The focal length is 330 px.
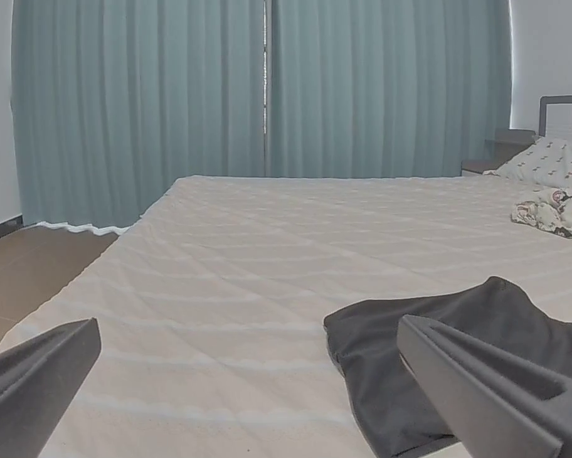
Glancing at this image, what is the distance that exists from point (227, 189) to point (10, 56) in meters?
1.77

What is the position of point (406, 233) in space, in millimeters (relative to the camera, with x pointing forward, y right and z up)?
(809, 302, -18)

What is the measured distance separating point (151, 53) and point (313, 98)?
989mm

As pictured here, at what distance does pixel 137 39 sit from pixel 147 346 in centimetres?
183.4

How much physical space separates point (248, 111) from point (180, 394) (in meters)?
1.66

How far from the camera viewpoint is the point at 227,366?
362mm

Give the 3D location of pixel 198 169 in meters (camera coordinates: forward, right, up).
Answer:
(1.853, -0.515, 0.342)

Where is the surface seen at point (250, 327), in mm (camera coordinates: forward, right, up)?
(439, -46, -133)

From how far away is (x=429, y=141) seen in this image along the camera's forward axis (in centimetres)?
190.9

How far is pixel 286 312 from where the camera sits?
18.71 inches

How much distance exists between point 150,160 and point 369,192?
1.29 meters

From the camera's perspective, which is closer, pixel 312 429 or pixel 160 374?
pixel 312 429

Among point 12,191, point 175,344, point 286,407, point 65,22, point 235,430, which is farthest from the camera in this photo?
point 12,191

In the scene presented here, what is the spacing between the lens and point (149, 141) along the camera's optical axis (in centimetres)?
177.2

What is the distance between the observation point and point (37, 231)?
178.3 cm

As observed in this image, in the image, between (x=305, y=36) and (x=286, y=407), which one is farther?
(x=305, y=36)

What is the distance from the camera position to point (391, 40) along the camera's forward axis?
1.68 m

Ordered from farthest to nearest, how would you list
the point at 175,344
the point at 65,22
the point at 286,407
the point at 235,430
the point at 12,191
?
the point at 12,191
the point at 65,22
the point at 175,344
the point at 286,407
the point at 235,430

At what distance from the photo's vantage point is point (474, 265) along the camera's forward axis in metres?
0.63

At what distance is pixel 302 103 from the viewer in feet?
5.78

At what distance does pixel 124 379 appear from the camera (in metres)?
0.32

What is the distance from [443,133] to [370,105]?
52.2 centimetres

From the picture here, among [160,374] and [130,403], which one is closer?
[130,403]
